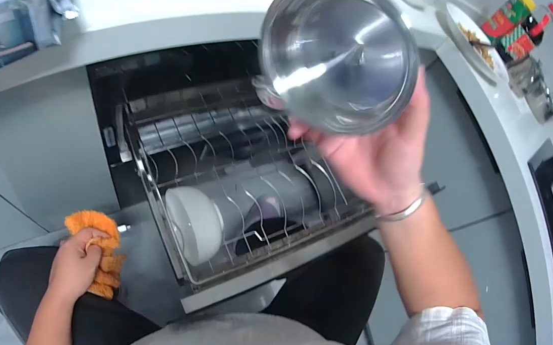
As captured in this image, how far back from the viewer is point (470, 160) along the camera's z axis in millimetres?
616

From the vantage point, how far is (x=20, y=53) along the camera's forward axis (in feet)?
0.550

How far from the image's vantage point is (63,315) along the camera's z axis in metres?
0.317

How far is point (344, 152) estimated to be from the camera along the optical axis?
282 millimetres

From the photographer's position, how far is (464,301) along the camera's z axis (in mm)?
300

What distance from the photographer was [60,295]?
329mm

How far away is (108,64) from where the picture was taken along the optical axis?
12.33 inches

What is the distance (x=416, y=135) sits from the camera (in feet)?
0.744
